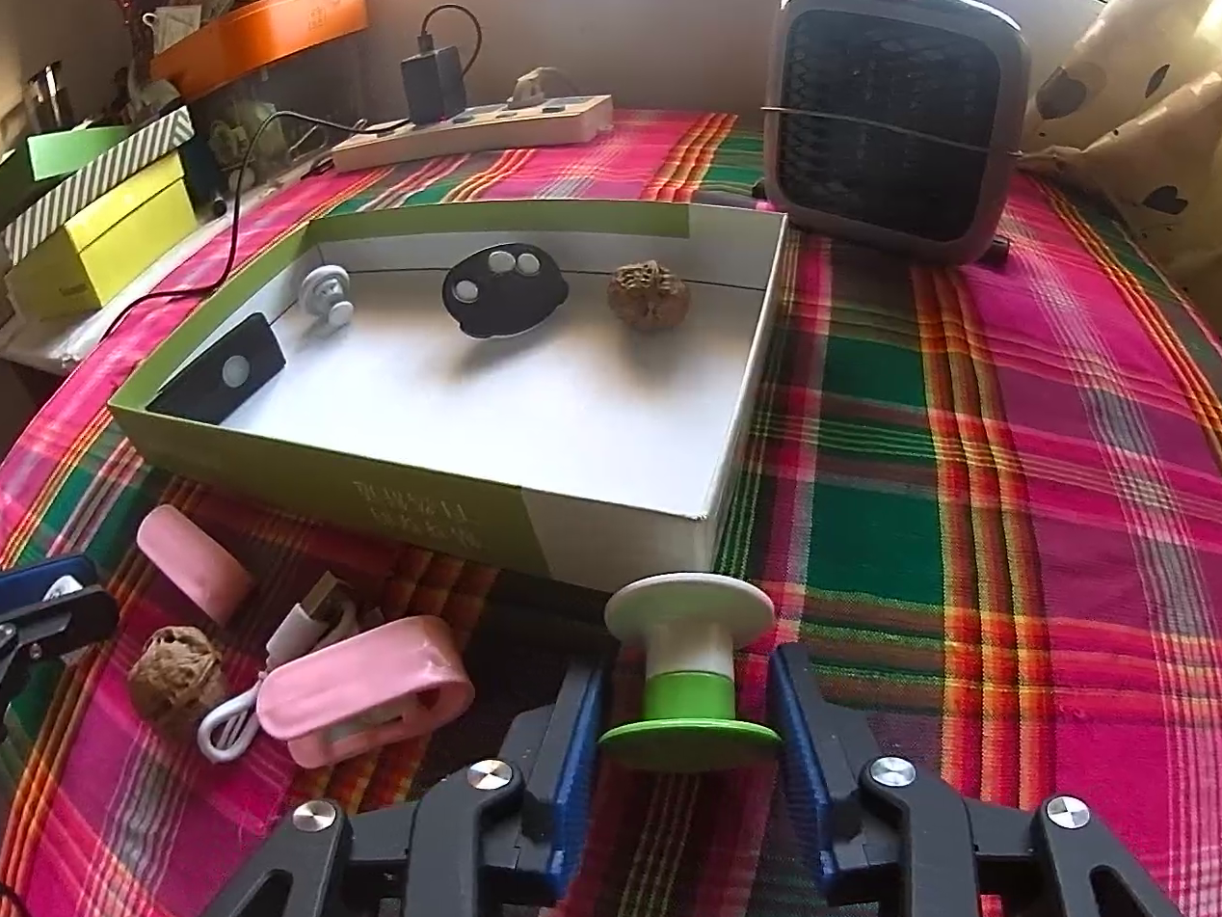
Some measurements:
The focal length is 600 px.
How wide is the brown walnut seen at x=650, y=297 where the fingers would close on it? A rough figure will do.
Somewhere near 3 cm.
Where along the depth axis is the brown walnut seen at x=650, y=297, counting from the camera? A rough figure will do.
It's roughly 19 cm from the lens.
